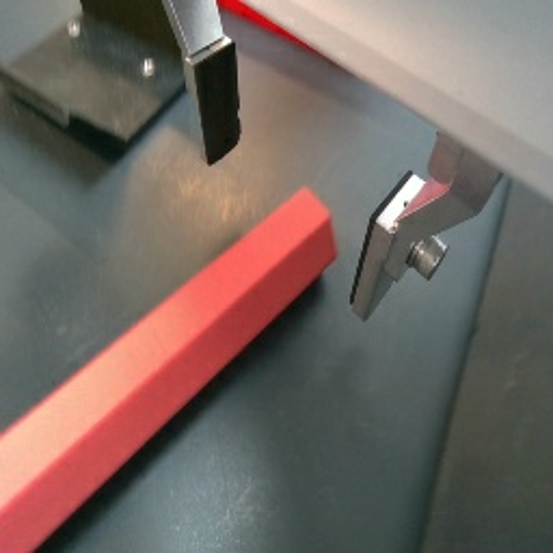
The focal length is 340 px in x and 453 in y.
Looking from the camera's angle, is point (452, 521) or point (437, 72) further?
point (452, 521)

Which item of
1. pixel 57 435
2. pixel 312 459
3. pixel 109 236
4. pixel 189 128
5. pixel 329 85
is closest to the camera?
pixel 57 435

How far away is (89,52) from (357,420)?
10.32 inches

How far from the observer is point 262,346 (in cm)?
15.5

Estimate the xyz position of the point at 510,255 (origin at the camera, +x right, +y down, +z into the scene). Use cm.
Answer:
(11.5, -0.7, 15.9)

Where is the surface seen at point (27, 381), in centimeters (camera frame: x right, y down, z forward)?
(-10.7, 3.5, 14.7)

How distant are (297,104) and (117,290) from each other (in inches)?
5.85

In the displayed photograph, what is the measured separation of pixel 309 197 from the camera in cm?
15.4

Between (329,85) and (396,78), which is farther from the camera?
(329,85)

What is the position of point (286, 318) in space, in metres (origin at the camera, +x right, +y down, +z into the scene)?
(0.008, 0.015, 0.161)

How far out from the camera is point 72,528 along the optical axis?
123 millimetres

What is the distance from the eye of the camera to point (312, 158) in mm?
209

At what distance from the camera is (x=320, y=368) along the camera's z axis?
150 millimetres

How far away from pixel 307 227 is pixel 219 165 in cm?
8.4

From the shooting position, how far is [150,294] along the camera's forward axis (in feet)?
0.55

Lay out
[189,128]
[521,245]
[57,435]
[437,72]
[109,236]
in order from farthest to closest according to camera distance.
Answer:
[189,128] → [109,236] → [521,245] → [57,435] → [437,72]

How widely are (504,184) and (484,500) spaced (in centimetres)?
15.2

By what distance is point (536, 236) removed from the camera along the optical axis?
0.15 m

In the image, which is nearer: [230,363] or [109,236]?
[230,363]

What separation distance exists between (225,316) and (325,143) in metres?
0.12

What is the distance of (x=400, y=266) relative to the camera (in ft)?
0.38

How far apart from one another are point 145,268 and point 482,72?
15.4 cm

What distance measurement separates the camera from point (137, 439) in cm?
11.9
